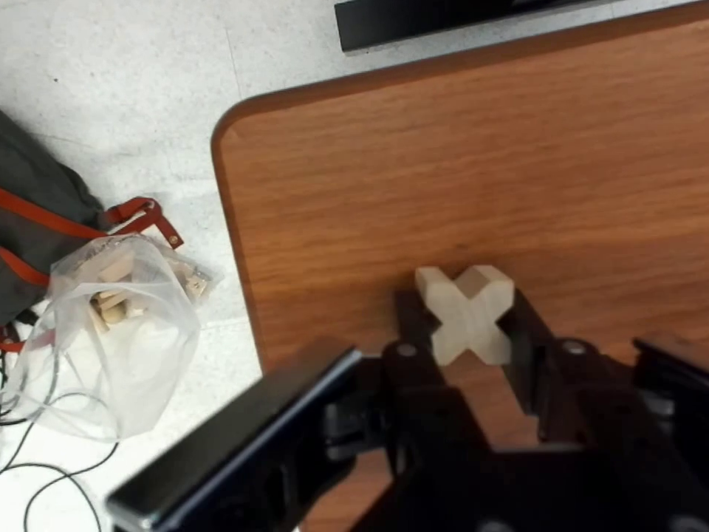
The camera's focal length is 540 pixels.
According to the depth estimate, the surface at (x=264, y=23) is 87.8 centimeters from the camera.
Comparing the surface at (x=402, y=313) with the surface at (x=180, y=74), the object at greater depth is the surface at (x=180, y=74).
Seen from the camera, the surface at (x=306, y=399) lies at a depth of 10.7 centimeters.
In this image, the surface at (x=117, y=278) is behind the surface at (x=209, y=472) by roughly 79.5 centimeters.
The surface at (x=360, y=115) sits 17.1 centimeters from the camera.
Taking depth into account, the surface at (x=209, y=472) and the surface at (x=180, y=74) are 93.4 centimeters apart.
